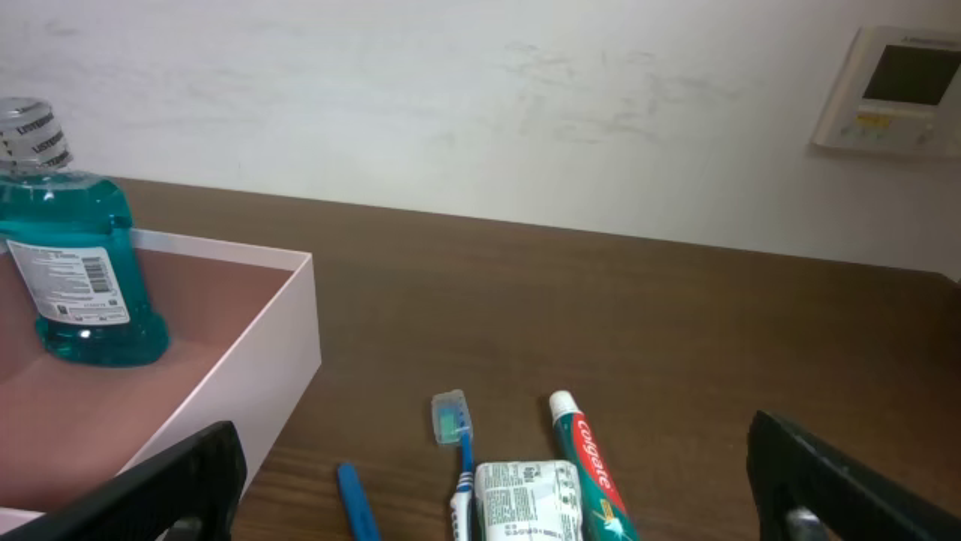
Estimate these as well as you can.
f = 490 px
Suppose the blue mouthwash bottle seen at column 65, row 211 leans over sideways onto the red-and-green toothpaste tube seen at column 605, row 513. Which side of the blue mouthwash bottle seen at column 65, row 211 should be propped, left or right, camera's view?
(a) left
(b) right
(b) right
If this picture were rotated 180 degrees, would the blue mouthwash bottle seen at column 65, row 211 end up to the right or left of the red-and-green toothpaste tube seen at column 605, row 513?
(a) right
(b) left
(a) right
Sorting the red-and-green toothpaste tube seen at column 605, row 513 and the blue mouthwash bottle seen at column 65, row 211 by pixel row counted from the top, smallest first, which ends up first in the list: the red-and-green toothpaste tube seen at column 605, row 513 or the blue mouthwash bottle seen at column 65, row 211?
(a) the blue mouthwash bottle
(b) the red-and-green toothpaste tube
(a) the blue mouthwash bottle
